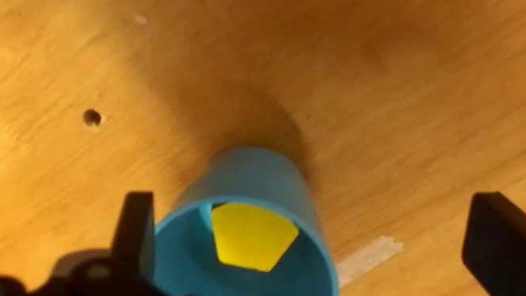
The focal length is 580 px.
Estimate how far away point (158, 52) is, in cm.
26.8
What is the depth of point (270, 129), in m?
0.274
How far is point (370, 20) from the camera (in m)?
0.249
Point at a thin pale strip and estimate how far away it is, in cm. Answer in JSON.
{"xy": [370, 258], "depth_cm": 29.0}
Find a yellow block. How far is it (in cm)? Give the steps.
Pixel: (253, 237)
Edge pixels: (212, 229), (291, 245)
Apparent span = sqrt((291 - 212)^2 + (245 - 229)^2) = 81 px
Actual span ≈ 3.7 cm
Distance = focal length * actual span / apparent span = 580 * 3.7 / 81 = 26.5 cm
